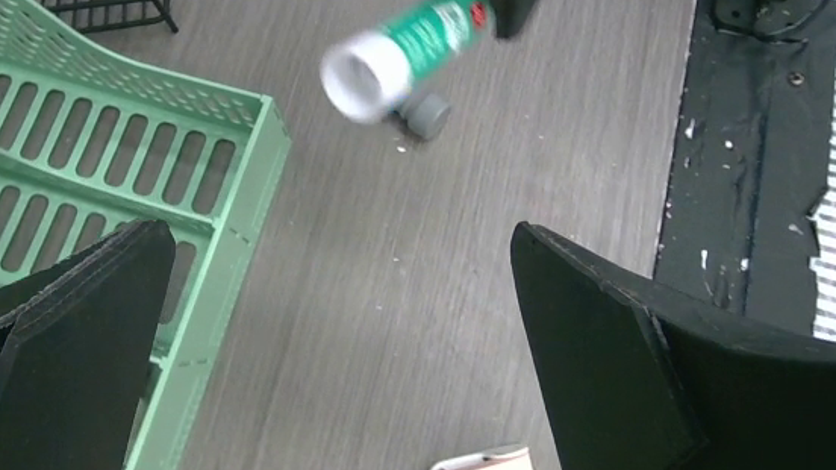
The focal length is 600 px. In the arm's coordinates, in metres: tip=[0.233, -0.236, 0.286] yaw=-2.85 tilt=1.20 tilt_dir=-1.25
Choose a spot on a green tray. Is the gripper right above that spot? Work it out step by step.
Green tray: at (20, 140)
Spot straight below the gripper: (371, 313)
Gap right in the picture ≈ -0.265 m
Gap up in the picture ≈ 0.126 m
Picture right, in the arm's axes = (cos(yaw), sin(yaw)) = (cos(-2.85), sin(-2.85)) = (-0.958, -0.287)
Picture up, in the arm's axes = (-sin(yaw), cos(yaw)) = (0.287, -0.958)
Move = gap right × picture right + gap up × picture up = -0.265 × (-0.958, -0.287) + 0.126 × (0.287, -0.958) = (0.290, -0.045) m
Goal = tip + move = (0.233, -0.236) + (0.290, -0.045) = (0.523, -0.281) m
Distance to move = √(0.290² + (-0.045)²) = 0.293 m
Lined up (within 0.02 m)? 0.293 ≥ 0.02, so no
